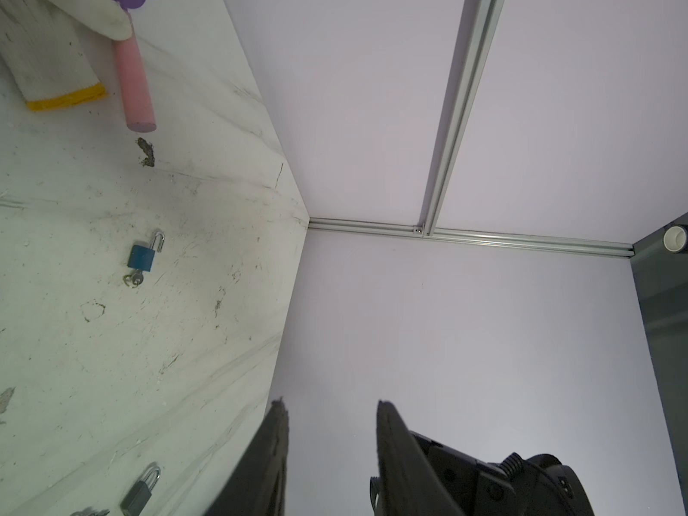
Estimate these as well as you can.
Question: the blue padlock at pixel column 142, row 256 vs the table at pixel column 66, row 379, which is further away
Answer: Of the blue padlock at pixel column 142, row 256 and the table at pixel column 66, row 379, the camera is farther from the blue padlock.

Question: What distance separates the smooth pink cylinder at pixel column 135, row 84 from the camera? No need to be exact.
Answer: From the viewpoint of this photo, the smooth pink cylinder at pixel column 135, row 84 is 28 centimetres away.

Question: The knit gloves at pixel column 51, row 66 are how far from the camera? No need to be exact.
Answer: The camera is separated from the knit gloves at pixel column 51, row 66 by 22 centimetres.

Question: i need the depth for the black padlock at pixel column 139, row 492
No need to be exact.
Answer: Looking through the camera, the black padlock at pixel column 139, row 492 is about 36 centimetres away.

Question: Which is closer to the camera if you compare the surface at column 45, row 367 and the surface at column 534, row 269?
Answer: Between the surface at column 45, row 367 and the surface at column 534, row 269, the one more in the foreground is the surface at column 45, row 367.

Question: What is the depth value of the surface at column 389, row 483? No need to be exact.
Answer: The distance between the camera and the surface at column 389, row 483 comes out to 8 centimetres.

Question: what is distance of the surface at column 330, row 119 to the camera
No need to be exact.
Answer: The distance between the camera and the surface at column 330, row 119 comes out to 62 centimetres.

Question: The surface at column 334, row 359 is how far from the camera? No need to be exact.
Answer: Seen from the camera, the surface at column 334, row 359 lies at a depth of 85 centimetres.

